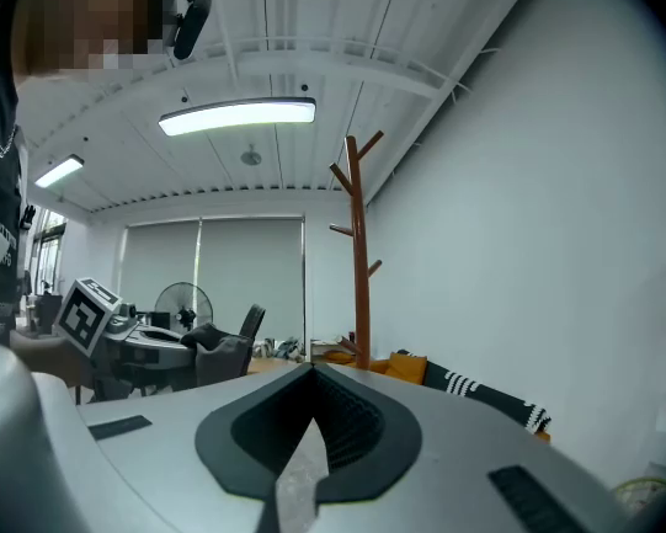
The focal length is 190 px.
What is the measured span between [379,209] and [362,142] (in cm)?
101.9

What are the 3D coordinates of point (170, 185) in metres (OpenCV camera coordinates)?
(-2.336, -1.202, 2.030)

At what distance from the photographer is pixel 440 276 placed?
4.782ft

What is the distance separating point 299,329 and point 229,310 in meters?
1.076

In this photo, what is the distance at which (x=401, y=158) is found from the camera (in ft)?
5.987

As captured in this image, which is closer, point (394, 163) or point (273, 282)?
point (394, 163)

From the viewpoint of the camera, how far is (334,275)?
8.765 ft

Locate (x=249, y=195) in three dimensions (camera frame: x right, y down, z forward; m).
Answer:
(-1.253, -1.088, 2.558)

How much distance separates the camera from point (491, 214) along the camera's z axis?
0.961 metres

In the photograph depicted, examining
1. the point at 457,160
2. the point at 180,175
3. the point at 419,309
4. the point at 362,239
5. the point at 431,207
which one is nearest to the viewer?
the point at 362,239

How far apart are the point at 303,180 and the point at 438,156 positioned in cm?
175.5

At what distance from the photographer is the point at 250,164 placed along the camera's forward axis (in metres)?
1.536

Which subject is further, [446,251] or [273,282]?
[273,282]

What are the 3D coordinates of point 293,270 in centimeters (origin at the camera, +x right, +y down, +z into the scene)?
(-58.3, 5.5, 271.6)

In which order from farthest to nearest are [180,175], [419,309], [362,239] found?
1. [180,175]
2. [419,309]
3. [362,239]

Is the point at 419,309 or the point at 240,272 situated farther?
the point at 240,272

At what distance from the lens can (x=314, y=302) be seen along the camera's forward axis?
2572 millimetres

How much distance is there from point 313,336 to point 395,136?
2.642m

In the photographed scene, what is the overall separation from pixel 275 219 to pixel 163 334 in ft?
9.096

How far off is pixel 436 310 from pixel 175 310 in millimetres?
2722

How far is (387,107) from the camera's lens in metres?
1.386

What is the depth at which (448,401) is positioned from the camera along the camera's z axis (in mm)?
63

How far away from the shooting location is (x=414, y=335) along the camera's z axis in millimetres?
1733
